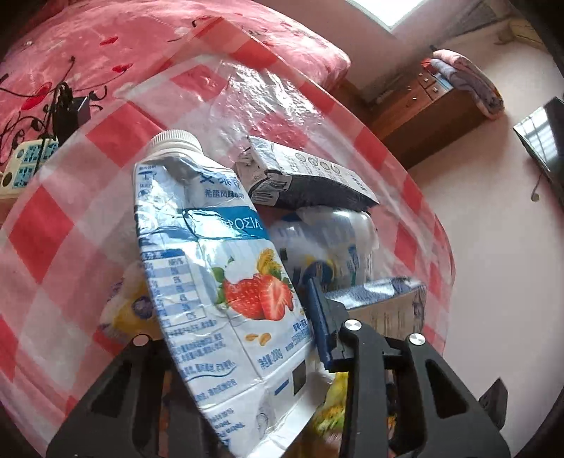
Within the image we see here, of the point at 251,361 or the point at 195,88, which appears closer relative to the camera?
the point at 251,361

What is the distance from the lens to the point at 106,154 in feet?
0.401

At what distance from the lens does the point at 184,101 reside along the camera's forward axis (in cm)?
17.1

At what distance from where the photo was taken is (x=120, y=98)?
136 millimetres

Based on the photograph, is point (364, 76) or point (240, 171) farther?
point (364, 76)

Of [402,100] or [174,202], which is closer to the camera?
[174,202]

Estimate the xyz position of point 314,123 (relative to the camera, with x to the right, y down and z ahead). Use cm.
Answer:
(4.6, -13.8, 25.3)

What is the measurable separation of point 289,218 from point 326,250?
0.113ft

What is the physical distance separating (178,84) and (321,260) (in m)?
0.222

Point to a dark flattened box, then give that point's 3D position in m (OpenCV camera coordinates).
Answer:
(303, 179), at (0.017, -0.035, 0.145)

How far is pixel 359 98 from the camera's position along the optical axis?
6.244 ft

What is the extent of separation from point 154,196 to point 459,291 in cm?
93.1

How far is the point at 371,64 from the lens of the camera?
1578 mm

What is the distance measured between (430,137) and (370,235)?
1423 millimetres

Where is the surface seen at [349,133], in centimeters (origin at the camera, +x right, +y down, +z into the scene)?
(10.4, -14.1, 28.1)

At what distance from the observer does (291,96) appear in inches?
9.91

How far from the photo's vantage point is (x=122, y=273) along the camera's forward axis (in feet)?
0.366

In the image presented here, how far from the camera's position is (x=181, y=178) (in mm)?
82

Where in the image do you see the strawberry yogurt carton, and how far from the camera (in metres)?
(212, 267), 0.072 metres

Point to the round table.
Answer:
[63, 218]
